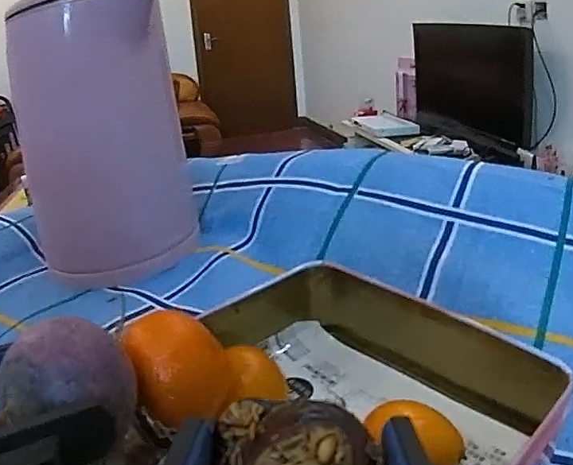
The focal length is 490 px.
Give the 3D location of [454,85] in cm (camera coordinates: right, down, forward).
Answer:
(69.5, -64.0, 191.7)

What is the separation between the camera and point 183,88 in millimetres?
3760

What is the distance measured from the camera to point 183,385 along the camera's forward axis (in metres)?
0.152

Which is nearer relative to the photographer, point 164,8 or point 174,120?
point 174,120

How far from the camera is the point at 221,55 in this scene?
4.174 m

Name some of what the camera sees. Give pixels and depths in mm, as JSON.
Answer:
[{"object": "tall pink kettle", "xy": [101, 137], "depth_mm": 322}]

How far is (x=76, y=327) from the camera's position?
0.143m

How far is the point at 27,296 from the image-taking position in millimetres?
344

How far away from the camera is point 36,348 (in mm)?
132

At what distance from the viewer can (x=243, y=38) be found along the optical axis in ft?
13.706

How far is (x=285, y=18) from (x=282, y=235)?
431.4 cm

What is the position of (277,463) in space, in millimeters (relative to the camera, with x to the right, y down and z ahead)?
(-2, 49, 96)

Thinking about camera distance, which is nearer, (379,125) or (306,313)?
(306,313)

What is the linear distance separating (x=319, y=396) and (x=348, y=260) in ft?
0.402

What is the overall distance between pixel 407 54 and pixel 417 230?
2.459 meters

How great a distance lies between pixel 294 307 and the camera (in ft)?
0.848

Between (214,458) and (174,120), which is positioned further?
(174,120)

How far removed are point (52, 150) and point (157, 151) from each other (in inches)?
3.10
